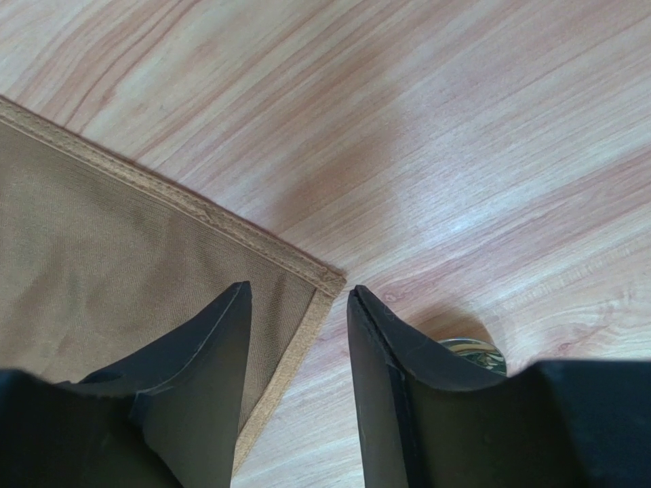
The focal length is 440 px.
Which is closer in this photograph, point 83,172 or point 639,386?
point 639,386

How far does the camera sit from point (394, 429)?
0.070 meters

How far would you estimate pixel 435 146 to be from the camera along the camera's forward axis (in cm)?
15.0

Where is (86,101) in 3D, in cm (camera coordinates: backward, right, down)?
(-14.9, -8.5, -5.1)

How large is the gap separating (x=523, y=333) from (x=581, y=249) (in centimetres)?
3.8

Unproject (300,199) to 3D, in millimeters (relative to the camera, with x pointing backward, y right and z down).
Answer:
(-158, -9, -16)

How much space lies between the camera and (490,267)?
0.165 meters

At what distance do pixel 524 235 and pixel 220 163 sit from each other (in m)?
0.112

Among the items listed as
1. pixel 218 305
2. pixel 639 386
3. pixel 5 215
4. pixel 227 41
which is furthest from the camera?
pixel 5 215

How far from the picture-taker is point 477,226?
15.9cm

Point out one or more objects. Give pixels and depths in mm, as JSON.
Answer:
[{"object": "hem", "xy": [315, 318], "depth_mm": 176}]

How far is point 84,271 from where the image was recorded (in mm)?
173

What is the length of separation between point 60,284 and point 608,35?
216mm

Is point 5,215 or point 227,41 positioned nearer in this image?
point 227,41

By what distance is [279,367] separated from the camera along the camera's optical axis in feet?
0.606

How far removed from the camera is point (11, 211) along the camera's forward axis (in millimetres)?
165

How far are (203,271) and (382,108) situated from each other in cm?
9.1

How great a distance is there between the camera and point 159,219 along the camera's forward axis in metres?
0.163
